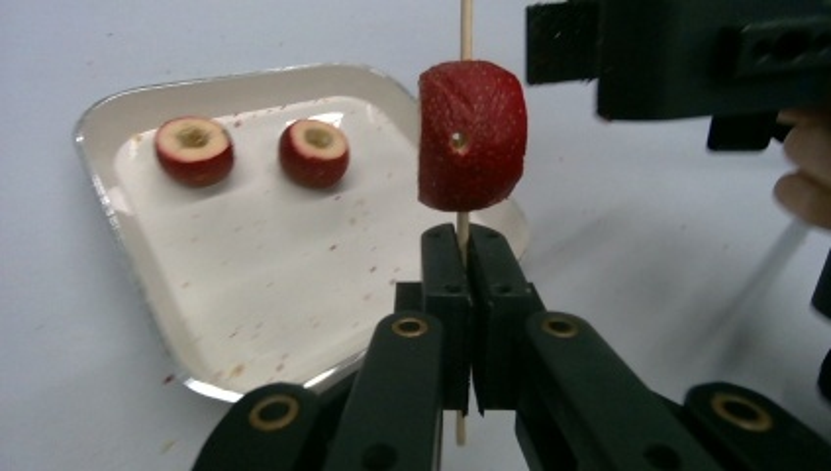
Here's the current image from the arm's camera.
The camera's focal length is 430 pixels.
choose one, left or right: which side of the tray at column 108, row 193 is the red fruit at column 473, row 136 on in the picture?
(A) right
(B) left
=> A
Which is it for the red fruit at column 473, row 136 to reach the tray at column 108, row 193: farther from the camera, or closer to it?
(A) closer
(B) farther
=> B
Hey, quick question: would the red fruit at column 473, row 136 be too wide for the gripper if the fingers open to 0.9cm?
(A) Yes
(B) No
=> A
